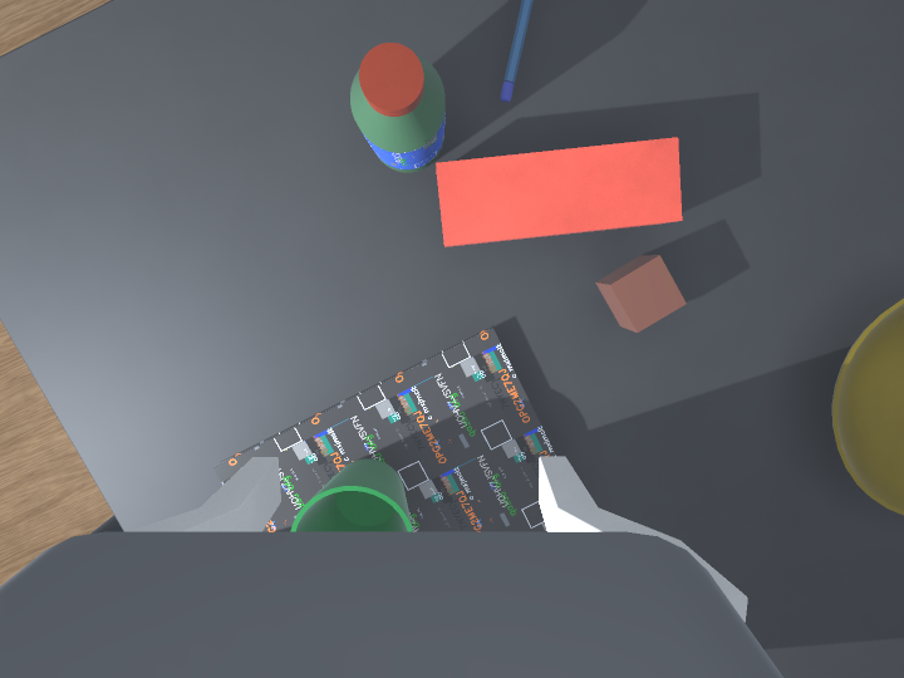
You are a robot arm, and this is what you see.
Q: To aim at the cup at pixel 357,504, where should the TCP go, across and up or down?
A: left: 6.0 centimeters, down: 13.6 centimeters
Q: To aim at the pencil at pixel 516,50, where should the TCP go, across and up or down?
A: right: 5.1 centimeters, up: 17.3 centimeters
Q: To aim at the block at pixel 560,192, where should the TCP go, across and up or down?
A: right: 7.6 centimeters, up: 8.0 centimeters
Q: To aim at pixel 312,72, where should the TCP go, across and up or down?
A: left: 8.6 centimeters, up: 16.1 centimeters
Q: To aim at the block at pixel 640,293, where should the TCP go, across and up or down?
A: right: 13.1 centimeters, up: 1.7 centimeters
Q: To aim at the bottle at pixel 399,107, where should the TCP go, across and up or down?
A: left: 1.5 centimeters, up: 11.5 centimeters
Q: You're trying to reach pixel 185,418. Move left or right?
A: left
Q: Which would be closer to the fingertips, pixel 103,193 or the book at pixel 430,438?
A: the book at pixel 430,438
